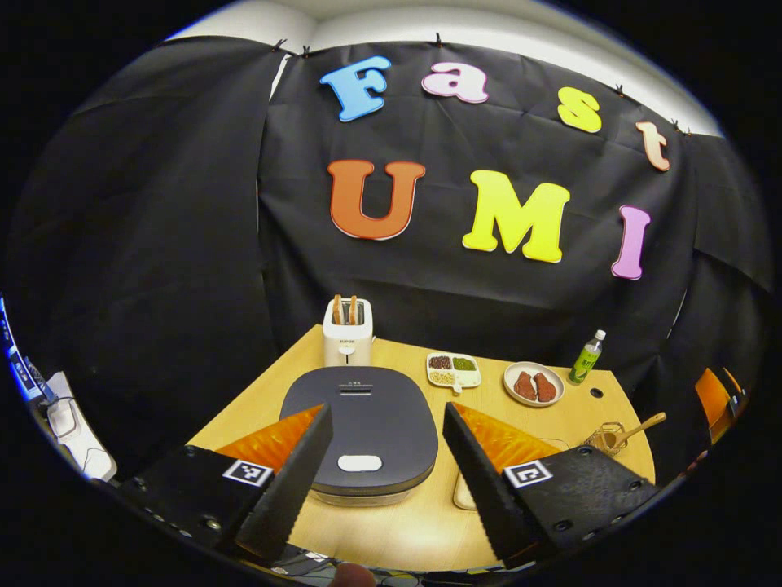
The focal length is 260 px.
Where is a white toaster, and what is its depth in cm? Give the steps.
Position in the image: (348, 335)
Opposite edges: (322, 331), (373, 331)
Size in the image = 373 - 322 = 51 px
Real size: about 11.4 cm
Depth = focal length * real size / size in the image = 260 * 11.4 / 51 = 58.1 cm
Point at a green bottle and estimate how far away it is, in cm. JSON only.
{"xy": [588, 357], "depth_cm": 56.5}
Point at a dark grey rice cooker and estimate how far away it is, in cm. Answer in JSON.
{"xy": [359, 408], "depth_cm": 30.8}
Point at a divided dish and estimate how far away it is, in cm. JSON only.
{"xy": [454, 370], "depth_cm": 68.2}
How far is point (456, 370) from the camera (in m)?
0.683
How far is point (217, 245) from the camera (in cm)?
67.5
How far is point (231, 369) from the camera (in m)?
0.818
